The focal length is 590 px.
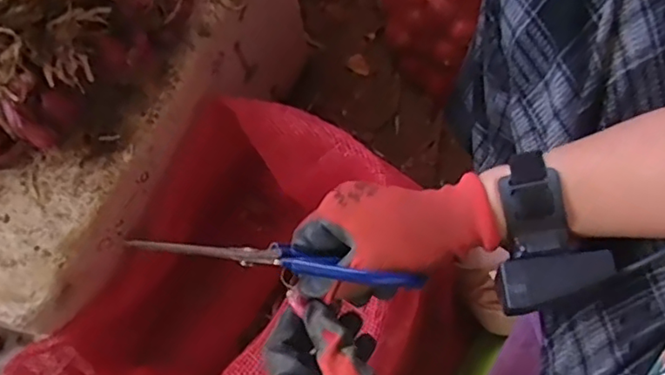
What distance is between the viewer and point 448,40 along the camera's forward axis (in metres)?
0.794

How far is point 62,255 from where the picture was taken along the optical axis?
51.6 cm

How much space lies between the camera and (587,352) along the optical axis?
0.405 metres

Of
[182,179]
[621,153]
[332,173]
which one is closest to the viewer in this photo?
[621,153]

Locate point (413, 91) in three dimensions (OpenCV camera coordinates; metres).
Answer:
(0.119, -0.143, 0.870)

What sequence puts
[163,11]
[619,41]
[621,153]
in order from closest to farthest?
[621,153] < [619,41] < [163,11]

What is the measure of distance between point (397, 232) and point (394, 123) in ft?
1.723

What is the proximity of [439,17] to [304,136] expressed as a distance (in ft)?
1.021

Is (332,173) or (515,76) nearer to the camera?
(515,76)

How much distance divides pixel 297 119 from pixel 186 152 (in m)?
0.142

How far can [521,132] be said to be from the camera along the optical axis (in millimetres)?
462

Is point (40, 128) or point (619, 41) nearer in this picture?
point (619, 41)

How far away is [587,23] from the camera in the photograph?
1.355 ft

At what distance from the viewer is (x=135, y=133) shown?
53.4 cm

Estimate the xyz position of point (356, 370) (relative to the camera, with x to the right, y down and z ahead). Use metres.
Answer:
(0.015, 0.117, 0.375)

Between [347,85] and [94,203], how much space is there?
0.463 m

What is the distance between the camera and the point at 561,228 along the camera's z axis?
37.6 centimetres

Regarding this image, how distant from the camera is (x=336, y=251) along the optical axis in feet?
1.316

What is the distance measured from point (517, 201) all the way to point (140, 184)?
367mm

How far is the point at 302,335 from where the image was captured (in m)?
0.411

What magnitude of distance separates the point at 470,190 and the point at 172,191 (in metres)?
0.368

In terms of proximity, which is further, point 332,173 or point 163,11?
point 332,173

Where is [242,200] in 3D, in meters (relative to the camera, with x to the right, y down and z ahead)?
(-0.104, 0.015, 0.678)
